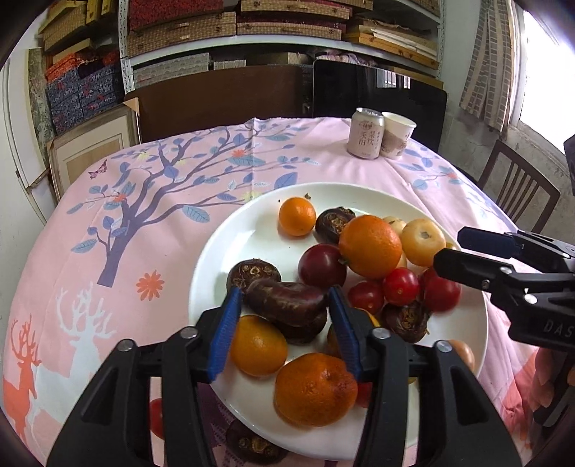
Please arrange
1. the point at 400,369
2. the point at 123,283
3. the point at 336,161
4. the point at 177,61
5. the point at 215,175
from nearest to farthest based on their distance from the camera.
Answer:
1. the point at 400,369
2. the point at 123,283
3. the point at 215,175
4. the point at 336,161
5. the point at 177,61

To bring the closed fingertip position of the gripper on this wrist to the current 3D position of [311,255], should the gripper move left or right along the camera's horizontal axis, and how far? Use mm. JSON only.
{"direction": "right", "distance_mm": 20}

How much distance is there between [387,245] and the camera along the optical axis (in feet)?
0.441

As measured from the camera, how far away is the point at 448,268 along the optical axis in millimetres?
106

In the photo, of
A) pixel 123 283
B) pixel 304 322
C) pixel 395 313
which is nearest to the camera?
pixel 304 322

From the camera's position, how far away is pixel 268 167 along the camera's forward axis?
0.344 m

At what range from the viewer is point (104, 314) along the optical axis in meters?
0.150

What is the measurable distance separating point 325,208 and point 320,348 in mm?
150

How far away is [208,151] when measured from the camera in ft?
1.278

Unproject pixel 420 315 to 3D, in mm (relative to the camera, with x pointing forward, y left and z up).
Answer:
(139, -105, -61)

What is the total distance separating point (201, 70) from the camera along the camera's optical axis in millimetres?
802

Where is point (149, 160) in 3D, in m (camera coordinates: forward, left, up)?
(0.375, 0.278, 0.158)

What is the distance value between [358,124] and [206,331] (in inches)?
15.63

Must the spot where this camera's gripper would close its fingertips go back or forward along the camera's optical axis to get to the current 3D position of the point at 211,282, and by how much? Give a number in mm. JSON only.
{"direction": "forward", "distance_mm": 27}

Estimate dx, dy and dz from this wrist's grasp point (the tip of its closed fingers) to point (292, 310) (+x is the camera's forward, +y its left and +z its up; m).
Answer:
(-0.019, -0.005, -0.004)

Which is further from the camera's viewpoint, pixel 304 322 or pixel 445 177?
pixel 445 177

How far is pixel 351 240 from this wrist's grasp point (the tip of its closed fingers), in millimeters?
55

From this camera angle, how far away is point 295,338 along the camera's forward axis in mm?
133

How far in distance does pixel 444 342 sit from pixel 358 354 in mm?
37

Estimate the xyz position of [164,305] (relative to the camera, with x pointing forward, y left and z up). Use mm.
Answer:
(169, 106, -61)

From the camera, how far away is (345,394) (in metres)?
0.090

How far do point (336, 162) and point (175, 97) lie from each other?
0.928 m

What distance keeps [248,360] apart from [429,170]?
0.451 meters

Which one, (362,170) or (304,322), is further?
(362,170)

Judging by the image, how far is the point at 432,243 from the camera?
6.17 inches

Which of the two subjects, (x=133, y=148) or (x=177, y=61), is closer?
(x=133, y=148)

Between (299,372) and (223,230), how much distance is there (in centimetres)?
13.0
